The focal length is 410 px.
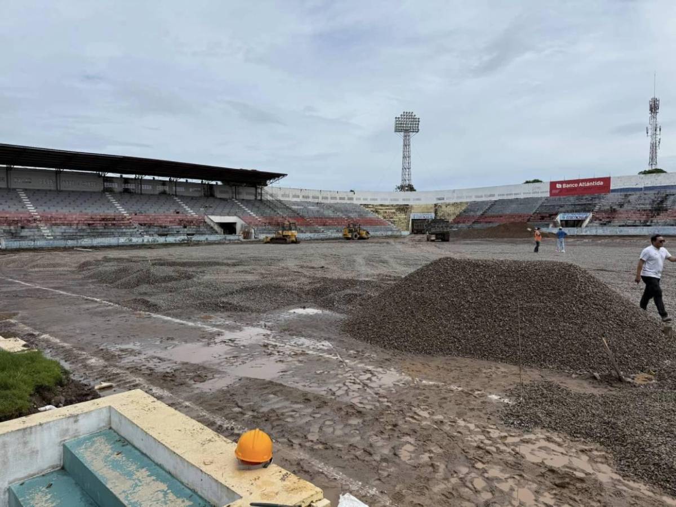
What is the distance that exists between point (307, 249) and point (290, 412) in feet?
84.6

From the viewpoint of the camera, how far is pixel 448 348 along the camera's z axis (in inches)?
259

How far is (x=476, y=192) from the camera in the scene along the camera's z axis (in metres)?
61.8

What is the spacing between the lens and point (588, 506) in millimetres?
2924

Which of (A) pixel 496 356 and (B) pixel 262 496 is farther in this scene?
(A) pixel 496 356

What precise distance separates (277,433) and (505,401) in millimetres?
2582

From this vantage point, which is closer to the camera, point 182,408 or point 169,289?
point 182,408

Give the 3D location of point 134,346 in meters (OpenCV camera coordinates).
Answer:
(-3.51, 1.61, 7.09)

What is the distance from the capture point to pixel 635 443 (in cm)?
357

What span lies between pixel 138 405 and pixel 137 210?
4395 centimetres

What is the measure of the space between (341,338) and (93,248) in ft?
103

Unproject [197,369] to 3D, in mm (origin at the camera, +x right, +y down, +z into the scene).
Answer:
(-2034, 1683, 5949)

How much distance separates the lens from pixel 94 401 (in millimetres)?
3818

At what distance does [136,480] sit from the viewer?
121 inches

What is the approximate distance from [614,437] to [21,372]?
629 centimetres

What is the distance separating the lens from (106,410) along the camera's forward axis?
374cm

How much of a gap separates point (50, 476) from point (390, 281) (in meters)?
11.1

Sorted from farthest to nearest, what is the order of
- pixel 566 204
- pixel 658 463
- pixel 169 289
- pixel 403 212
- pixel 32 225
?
pixel 403 212 > pixel 566 204 > pixel 32 225 > pixel 169 289 > pixel 658 463

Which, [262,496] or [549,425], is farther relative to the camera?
[549,425]

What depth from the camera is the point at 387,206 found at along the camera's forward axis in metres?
65.6

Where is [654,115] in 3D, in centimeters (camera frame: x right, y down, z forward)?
(4587, -2005, 5962)

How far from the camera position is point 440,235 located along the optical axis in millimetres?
41906

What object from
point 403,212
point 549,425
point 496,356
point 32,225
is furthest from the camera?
point 403,212
